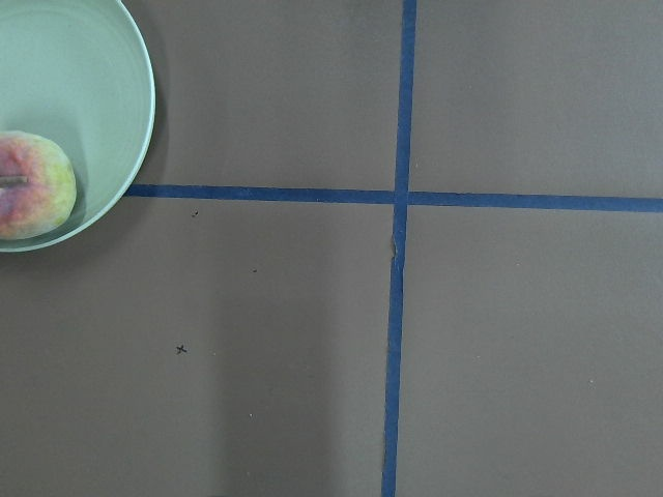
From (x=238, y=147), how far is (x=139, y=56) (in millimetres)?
98

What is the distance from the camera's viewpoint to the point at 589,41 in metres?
0.35

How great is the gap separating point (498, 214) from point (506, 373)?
0.388 feet

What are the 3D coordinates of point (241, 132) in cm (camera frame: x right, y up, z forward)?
(-7.1, 9.0, 37.3)

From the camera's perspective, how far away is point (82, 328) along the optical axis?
0.38 m

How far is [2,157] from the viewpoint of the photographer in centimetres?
31.6

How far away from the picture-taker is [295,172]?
370 millimetres

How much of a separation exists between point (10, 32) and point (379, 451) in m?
0.44

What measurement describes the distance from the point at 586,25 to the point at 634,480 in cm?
33.7

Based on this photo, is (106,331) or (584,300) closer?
(584,300)

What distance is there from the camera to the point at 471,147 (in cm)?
35.9

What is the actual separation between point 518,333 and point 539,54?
20.8 centimetres

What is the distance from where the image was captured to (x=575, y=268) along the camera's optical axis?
35.3 centimetres

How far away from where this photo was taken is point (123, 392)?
380mm

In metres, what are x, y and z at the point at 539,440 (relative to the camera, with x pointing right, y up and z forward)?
(0.153, -0.144, 0.355)

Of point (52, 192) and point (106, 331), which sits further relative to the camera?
point (106, 331)

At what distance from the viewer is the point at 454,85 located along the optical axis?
360 millimetres

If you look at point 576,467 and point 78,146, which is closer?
point 576,467

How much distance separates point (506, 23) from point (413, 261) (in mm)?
191

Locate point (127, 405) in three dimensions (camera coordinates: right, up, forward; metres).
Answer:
(-0.162, -0.126, 0.380)

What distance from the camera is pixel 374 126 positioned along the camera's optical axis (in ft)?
1.20
